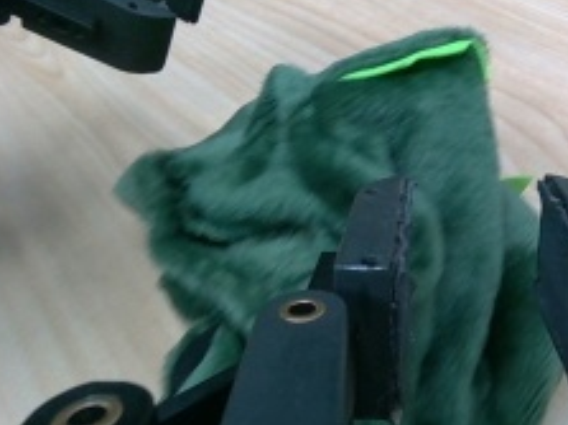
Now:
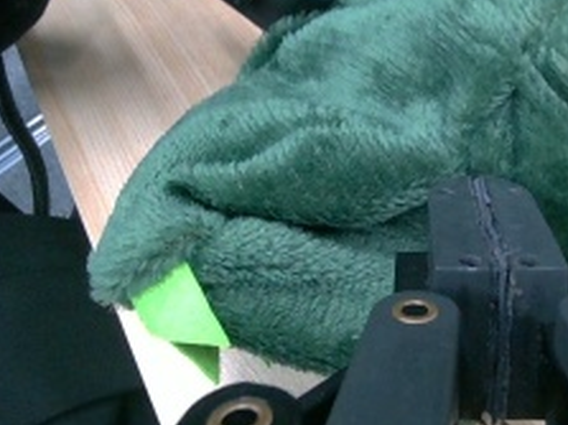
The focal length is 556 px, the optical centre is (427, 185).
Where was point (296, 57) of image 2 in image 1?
moved
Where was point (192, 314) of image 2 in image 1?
out of view
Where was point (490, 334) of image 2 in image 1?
on the gripper
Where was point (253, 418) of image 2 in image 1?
on the gripper
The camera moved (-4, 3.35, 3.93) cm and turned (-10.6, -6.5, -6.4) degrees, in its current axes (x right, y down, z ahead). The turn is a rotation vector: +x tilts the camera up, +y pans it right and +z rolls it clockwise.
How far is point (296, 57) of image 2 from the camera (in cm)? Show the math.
Same point in image 1: it moved, so can't triangulate
Depth ~ 13.6 cm
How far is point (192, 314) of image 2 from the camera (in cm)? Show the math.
Same point in image 1: out of view, so can't triangulate
Depth ~ 9.9 cm
